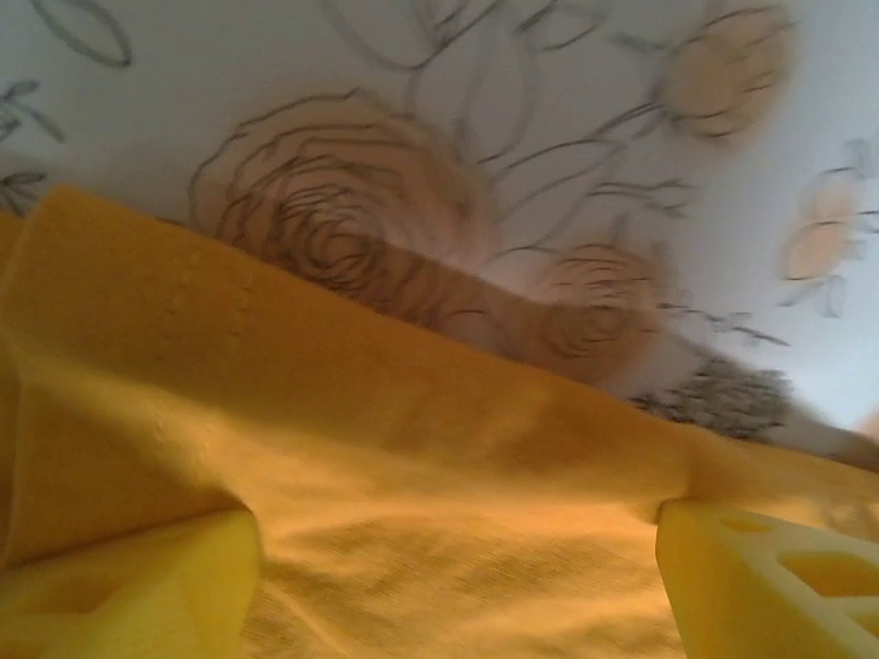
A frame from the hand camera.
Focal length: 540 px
To center the yellow cloth at (453, 500) on the gripper's axis, what sideways and vertical motion is required?
left 0.0 inches, up 0.4 inches
Depth reading at the yellow cloth at (453, 500)?
3.3 inches
